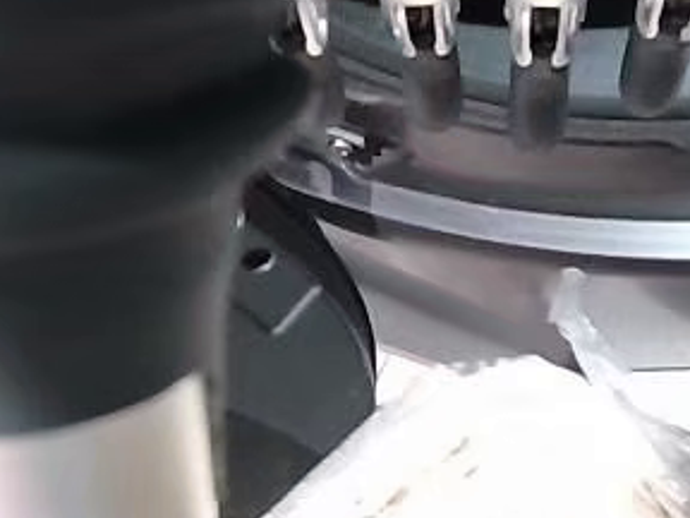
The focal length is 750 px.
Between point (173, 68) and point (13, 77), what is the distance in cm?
1.1

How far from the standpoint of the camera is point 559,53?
0.541ft

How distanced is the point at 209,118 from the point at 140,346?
20 mm

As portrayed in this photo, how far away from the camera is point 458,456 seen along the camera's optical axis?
0.248 metres

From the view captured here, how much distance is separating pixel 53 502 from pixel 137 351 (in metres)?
0.016

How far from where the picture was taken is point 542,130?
7.22 inches

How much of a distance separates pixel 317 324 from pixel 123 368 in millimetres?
291

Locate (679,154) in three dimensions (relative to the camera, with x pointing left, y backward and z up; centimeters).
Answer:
(-13.1, -28.6, 4.1)

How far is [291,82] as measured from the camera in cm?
6.9

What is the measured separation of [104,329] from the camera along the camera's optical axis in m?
0.065

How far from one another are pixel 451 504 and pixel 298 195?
7.47 inches

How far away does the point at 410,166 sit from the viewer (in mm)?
355

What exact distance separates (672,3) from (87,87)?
0.116 metres

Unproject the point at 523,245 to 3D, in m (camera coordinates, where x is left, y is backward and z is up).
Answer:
(-0.088, -0.366, 0.007)

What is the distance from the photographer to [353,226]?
1.320ft

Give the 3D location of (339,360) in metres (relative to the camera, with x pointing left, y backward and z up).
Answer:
(0.002, -0.368, -0.050)

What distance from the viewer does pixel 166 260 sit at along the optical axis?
0.215ft

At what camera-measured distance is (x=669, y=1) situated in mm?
136
